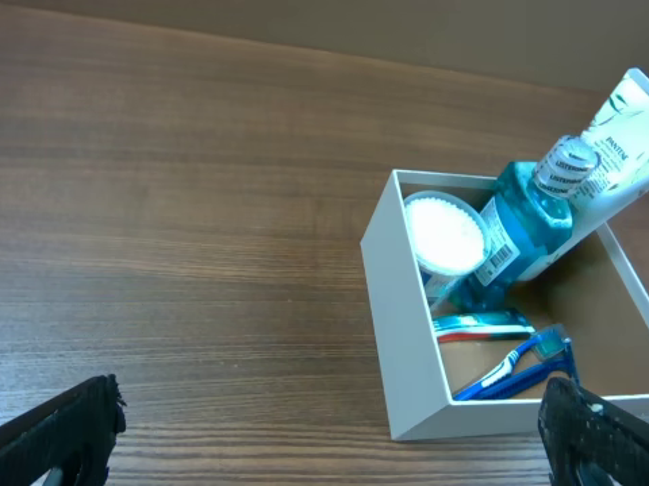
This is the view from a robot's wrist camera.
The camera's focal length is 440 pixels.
Can you tell how far the point at 519,150 is from the camera? -> 56.6 cm
Let me know the depth of the point at 226,168. -> 45.2 cm
Judging from the image, how far is the point at 42,211 from the point at 226,168? -> 16.8 cm
Compute the norm of the vector from the point at 519,150 to the point at 252,408. -> 46.2 cm
Would you say the point at 621,218 lies more than 30 cm from where the camera is? Yes or no? -> yes
